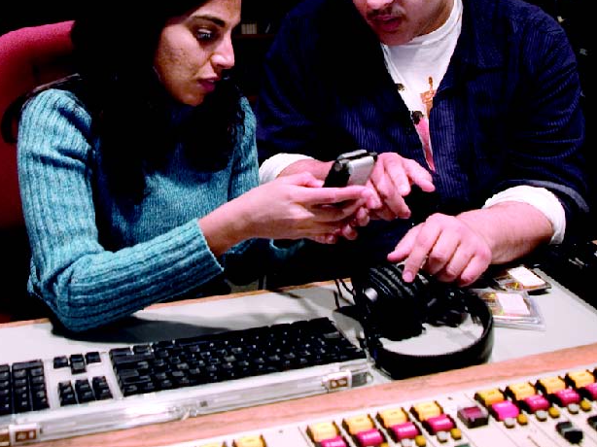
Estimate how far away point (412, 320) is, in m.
1.195
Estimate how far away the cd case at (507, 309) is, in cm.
131.2
